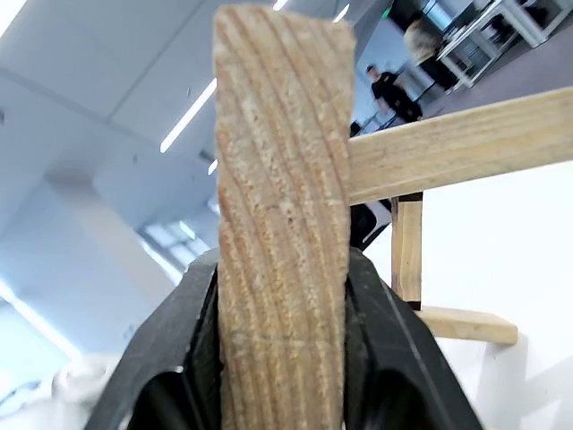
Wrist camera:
Query: i need the depth for the surface at (285,166)
Result: 63 millimeters
Query: Please report the distance between the lens and the surface at (278,63).
Result: 63 millimeters
Query: Compute the depth of the surface at (276,222) in camera coordinates.
Result: 62 millimeters
Query: Is it more than 35 millimeters from the camera to the surface at (303,416)? Answer yes or no.
Result: yes
Query: Report the depth value at the surface at (250,22).
Result: 63 millimeters
Query: is the surface at (241,274) further away than 40 millimeters from cam
Answer yes or no.
Result: yes
Query: Could you estimate how far the surface at (259,377) is from the camera?
Result: 62 millimeters
Query: How far is the surface at (285,166) located from the surface at (276,222)?
Result: 13 millimeters
